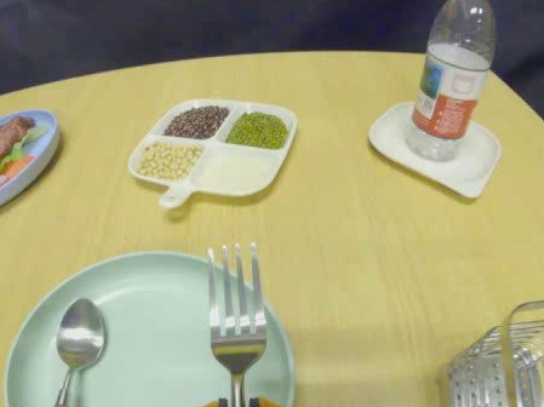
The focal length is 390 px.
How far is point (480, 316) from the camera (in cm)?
26.0
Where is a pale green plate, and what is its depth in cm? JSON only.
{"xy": [158, 374], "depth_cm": 24.7}
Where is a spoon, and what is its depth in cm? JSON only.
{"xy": [81, 330], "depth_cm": 26.3}
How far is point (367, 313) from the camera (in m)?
0.275
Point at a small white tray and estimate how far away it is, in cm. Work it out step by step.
Pixel: (222, 156)
Edge pixels: (128, 163), (295, 134)
Span in pixels = sqrt((295 - 128)**2 + (163 - 134)**2) = 169 px
True span ~ 18.6 cm
Depth = focal length * true span / span in pixels = 390 * 18.6 / 169 = 42.9 cm
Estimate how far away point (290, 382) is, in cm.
21.5
